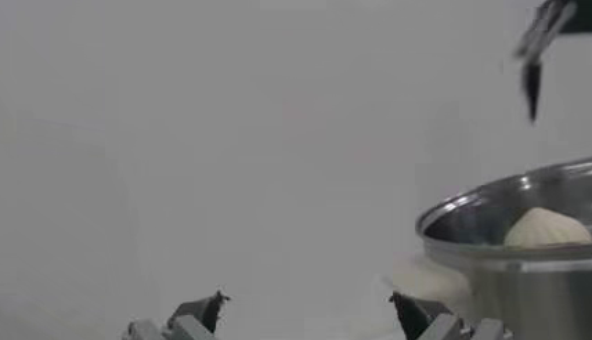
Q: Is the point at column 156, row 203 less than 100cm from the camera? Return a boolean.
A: true
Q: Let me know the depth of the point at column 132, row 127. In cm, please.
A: 69.7cm
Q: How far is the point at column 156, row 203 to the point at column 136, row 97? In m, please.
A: 0.165m
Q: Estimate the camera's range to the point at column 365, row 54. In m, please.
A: 0.718m
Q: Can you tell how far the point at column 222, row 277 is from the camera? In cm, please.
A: 70.6cm
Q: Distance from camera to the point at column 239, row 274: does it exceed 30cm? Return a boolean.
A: true
